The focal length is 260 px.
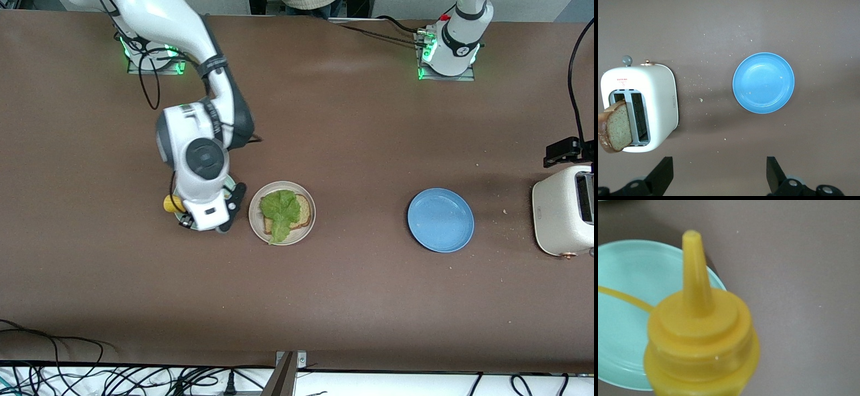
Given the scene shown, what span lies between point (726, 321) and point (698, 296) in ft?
0.044

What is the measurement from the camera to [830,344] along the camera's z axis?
1.208ft

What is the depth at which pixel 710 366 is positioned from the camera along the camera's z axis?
8.8 centimetres

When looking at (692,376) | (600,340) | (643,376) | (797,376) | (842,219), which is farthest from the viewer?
(797,376)

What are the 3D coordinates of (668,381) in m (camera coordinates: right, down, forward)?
(-0.021, 0.029, 0.090)

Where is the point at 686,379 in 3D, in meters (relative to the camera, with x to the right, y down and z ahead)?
(-0.015, 0.028, 0.089)

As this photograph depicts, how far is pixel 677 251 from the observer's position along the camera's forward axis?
0.259m

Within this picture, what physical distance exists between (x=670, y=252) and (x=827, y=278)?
0.191m

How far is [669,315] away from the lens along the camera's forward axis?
0.302 feet

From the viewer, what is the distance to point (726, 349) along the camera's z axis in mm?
88

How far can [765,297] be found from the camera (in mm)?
323

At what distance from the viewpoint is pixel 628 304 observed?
0.989 feet

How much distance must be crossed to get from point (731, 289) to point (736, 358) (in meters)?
0.223

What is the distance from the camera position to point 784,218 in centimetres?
28.1

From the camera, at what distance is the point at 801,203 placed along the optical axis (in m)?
0.275

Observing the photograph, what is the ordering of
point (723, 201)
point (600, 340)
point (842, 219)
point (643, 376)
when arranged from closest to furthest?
point (723, 201) → point (842, 219) → point (600, 340) → point (643, 376)

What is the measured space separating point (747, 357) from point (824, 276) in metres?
0.252

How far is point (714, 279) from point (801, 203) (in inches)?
4.88

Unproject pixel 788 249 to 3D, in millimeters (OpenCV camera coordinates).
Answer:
(68, -56, 297)

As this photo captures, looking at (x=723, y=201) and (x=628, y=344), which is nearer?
(x=723, y=201)

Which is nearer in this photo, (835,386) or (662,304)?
(662,304)

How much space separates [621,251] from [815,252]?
21.5 centimetres

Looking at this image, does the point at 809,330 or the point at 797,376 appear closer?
the point at 809,330
